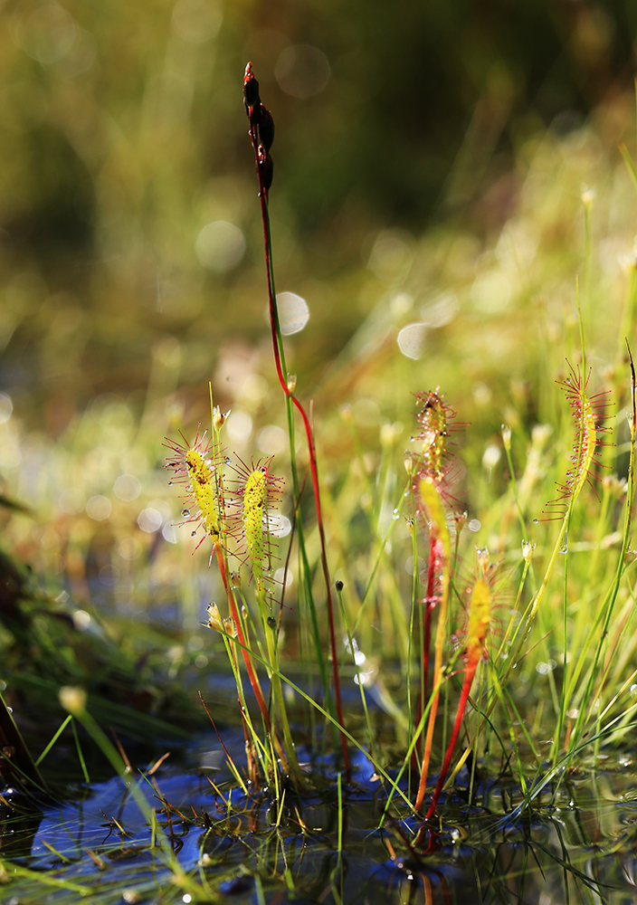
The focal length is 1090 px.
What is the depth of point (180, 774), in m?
0.300
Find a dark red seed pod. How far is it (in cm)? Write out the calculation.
Pixel: (251, 92)
Edges: (249, 62), (252, 125)
Size in pixels = sqrt((252 - 249)^2 + (125 - 62)^2) = 63 px
Physical size ≈ 1.2 cm
Depth = focal length * physical size / size in pixels = 1090 * 1.2 / 63 = 20.8 cm
